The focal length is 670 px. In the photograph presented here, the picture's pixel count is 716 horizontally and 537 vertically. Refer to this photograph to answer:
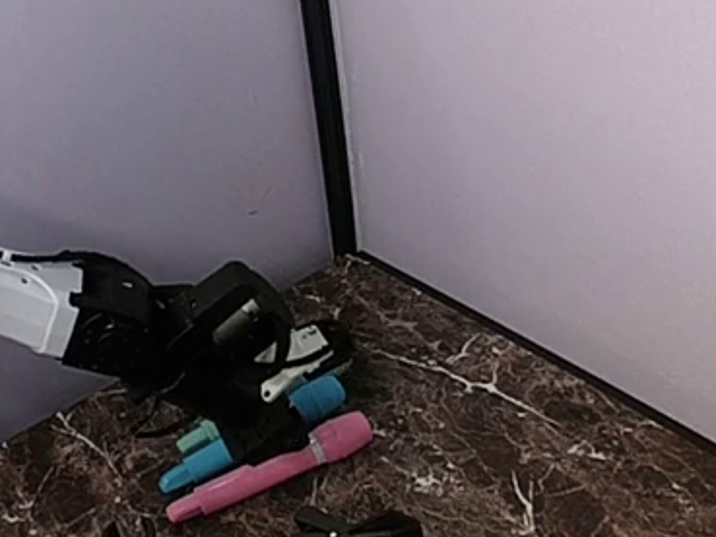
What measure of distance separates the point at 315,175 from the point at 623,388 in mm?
557

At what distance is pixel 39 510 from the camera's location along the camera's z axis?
66.0 centimetres

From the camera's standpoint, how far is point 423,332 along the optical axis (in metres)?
0.891

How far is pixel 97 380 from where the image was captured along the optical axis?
2.875ft

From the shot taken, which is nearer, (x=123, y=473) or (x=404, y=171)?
(x=123, y=473)

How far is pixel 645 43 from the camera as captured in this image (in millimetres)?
573

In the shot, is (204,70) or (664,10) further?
(204,70)

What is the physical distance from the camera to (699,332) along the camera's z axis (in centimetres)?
66.0

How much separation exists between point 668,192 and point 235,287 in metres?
0.440

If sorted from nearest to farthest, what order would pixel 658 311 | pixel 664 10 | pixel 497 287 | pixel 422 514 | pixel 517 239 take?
1. pixel 664 10
2. pixel 422 514
3. pixel 658 311
4. pixel 517 239
5. pixel 497 287

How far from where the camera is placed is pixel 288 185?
1.001 meters

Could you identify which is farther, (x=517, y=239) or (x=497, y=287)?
(x=497, y=287)

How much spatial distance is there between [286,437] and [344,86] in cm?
56.1

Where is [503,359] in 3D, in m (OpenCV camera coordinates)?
(0.186, 0.115, 0.832)

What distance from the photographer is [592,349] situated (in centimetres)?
79.5

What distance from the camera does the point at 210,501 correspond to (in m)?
0.650

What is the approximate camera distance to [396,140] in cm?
91.8

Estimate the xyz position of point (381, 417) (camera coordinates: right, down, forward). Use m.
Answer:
(0.029, 0.174, 0.768)

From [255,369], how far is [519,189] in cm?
40.6

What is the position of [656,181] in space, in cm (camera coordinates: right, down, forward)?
(30.7, -8.6, 63.3)

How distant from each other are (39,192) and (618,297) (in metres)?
0.695

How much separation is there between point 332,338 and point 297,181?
0.473 m

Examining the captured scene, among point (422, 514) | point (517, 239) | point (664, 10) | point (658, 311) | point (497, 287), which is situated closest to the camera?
point (664, 10)
